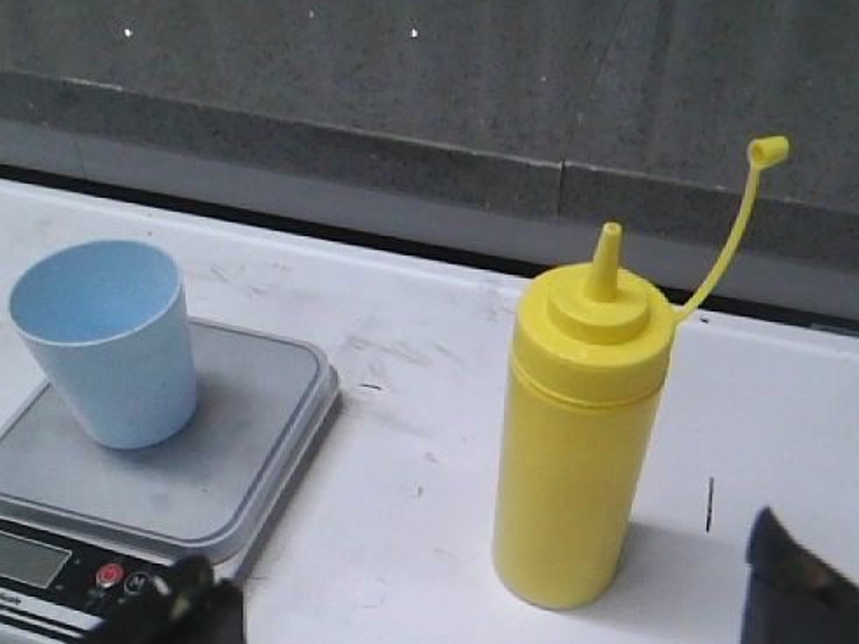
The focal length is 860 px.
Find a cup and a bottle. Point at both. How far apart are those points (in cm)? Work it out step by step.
Cup: at (97, 308), depth ≈ 42.7 cm
Bottle: at (593, 326), depth ≈ 30.8 cm
Difference in the image plane ≈ 22.9 cm
Depth difference = 42.7 - 30.8 = 11.9 cm
Straight-line distance = √(difference in the image plane² + depth difference²) = √(22.9² + 11.9²) = 25.8 cm
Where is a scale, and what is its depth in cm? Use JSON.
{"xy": [65, 522], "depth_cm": 41.5}
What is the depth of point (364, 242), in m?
0.635
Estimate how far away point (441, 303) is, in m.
0.585
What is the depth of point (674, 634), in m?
0.413
